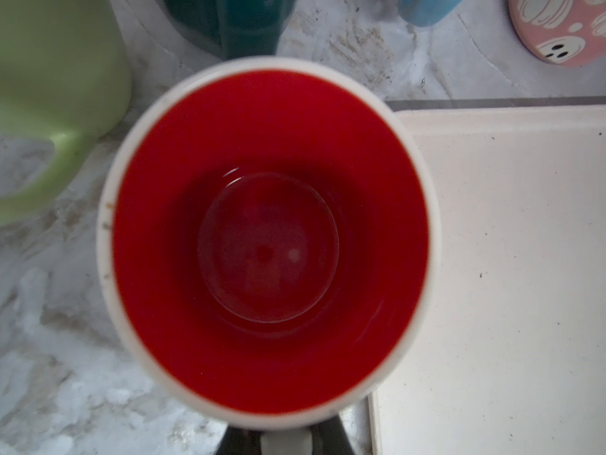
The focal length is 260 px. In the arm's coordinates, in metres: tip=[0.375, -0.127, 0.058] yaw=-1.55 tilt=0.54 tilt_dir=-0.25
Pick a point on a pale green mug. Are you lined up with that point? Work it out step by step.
Pale green mug: pixel (20, 99)
Spot straight below the gripper: (272, 341)
Offset right in the picture ≈ -0.084 m
Offset up in the picture ≈ 0.091 m
Picture right, in the arm's axes = (cos(yaw), sin(yaw)) = (cos(-1.55), sin(-1.55)) = (0.021, -1.000)
Picture up, in the arm's axes = (-sin(yaw), cos(yaw)) = (1.000, 0.021)
Move = offset right · picture right + offset up · picture up = -0.084 · (0.021, -1.000) + 0.091 · (1.000, 0.021) = (0.089, 0.086) m
Target = tip + move = (0.375, -0.127) + (0.089, 0.086) = (0.464, -0.041) m
Length of the move = √(0.089² + 0.086²) = 0.124 m
Lined up (within 0.02 m)? 0.124 ≥ 0.02, so no
